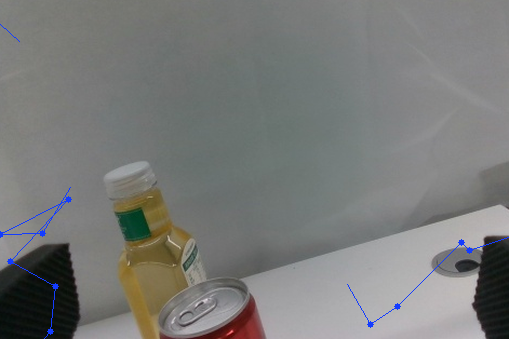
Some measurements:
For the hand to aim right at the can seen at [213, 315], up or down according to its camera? Down, toward the can seen at [213, 315].
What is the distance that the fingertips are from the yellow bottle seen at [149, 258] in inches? 12.1 inches, roughly.
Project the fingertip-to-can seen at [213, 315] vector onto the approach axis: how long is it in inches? 4.6 inches along the approach axis.
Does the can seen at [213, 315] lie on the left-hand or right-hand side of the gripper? Left, as far as I can tell.
